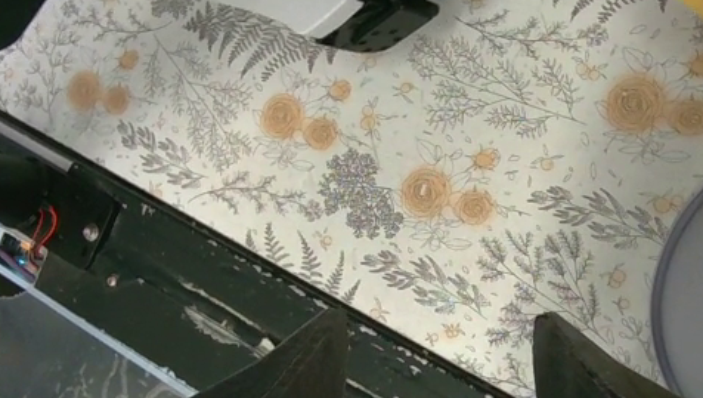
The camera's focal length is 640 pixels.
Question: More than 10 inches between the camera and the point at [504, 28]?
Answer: Yes.

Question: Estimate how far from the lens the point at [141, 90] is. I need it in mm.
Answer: About 632 millimeters.

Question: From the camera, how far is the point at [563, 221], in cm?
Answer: About 46.3 centimeters.

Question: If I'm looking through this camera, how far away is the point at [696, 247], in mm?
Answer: About 360 millimeters.

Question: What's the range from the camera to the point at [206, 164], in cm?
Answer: About 59.3 centimeters.

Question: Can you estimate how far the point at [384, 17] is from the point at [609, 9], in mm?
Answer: About 174 millimeters.

